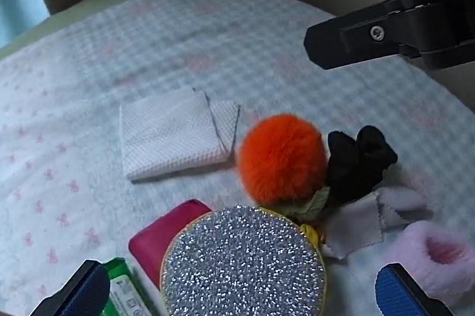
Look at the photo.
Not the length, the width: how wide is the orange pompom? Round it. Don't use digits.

Seven centimetres

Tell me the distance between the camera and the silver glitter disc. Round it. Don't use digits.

Nineteen centimetres

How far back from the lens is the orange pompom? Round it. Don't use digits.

Twenty-two centimetres

